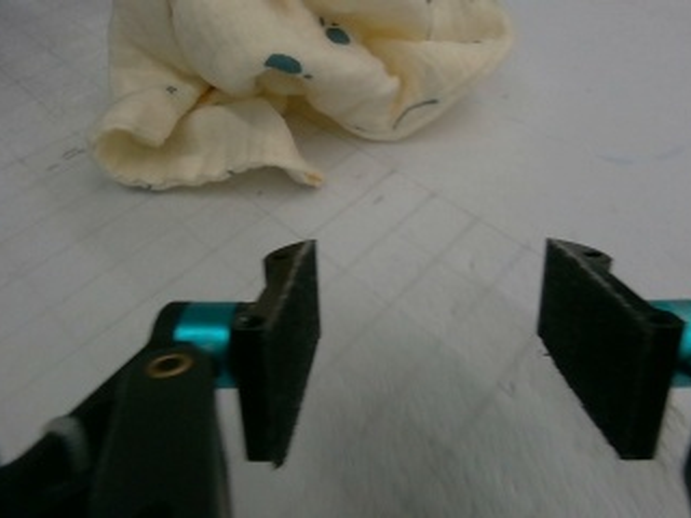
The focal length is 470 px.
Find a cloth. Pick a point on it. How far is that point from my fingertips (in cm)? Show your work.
Where the fingertips would meet: at (418, 285), depth: about 11.2 cm
Cloth: at (381, 59), depth: about 17.9 cm
Forward = object depth - fingertip depth = 17.9 - 11.2 = 6.7 cm
Right of the fingertips: about -0.9 cm
Down from the fingertips: about -8.3 cm
Total distance = sqrt(forward^2 + right^2 + down^2) = sqrt(6.7^2 + (-0.9)^2 + (-8.3)^2) = 10.7 cm
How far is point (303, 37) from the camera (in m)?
0.156
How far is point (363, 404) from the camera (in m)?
0.126
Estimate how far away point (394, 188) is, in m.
0.177
